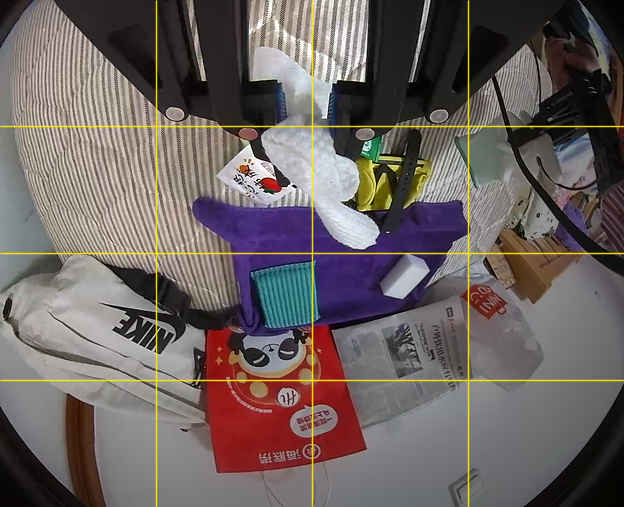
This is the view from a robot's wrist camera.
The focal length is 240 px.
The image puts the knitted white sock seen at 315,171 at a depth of 8.4 centimetres.
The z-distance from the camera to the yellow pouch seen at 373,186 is 25.2 centimetres.
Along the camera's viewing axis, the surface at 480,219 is 39.7 centimetres out.
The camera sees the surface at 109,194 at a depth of 20.8 centimetres.
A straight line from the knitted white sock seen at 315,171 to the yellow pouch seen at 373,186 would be 18.5 centimetres long.
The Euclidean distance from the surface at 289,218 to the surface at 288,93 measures 19.2 centimetres.
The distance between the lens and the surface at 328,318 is 41.2 centimetres.
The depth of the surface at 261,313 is 37.6 centimetres.
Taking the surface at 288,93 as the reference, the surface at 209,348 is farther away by 27.0 centimetres.
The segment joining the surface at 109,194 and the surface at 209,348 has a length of 28.6 centimetres.
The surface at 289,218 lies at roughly 27.2 centimetres from the camera.
